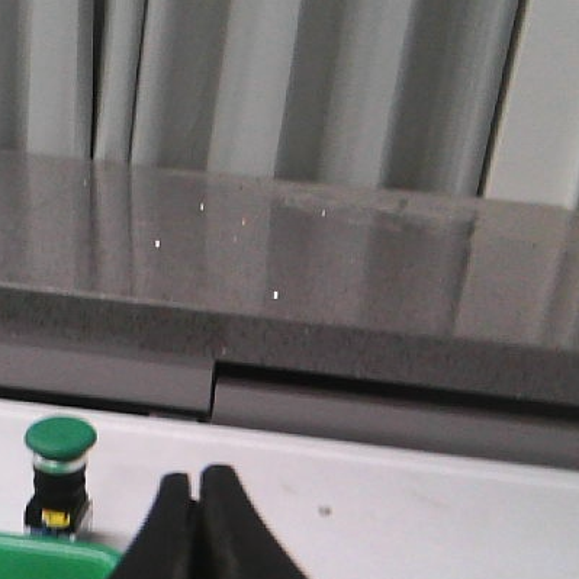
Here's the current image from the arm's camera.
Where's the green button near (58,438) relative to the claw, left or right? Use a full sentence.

To bring the tool in line with the green button near (58,438), nudge it left.

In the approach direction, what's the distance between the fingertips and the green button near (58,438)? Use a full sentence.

The along-axis distance from the fingertips to the green button near (58,438) works out to 23.8 cm.

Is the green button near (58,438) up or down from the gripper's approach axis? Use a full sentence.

In the gripper's own frame, the vertical direction toward the green button near (58,438) is down.

